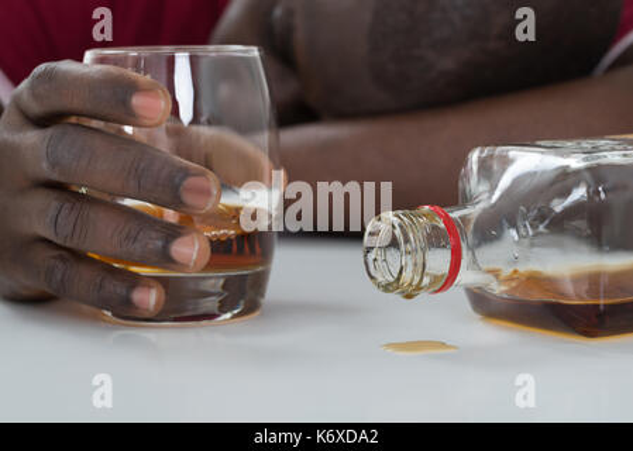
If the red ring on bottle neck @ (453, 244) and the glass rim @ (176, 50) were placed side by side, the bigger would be the glass rim.
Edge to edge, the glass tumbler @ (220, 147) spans 7.8 centimeters.
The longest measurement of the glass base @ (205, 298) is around 6.6 centimeters.
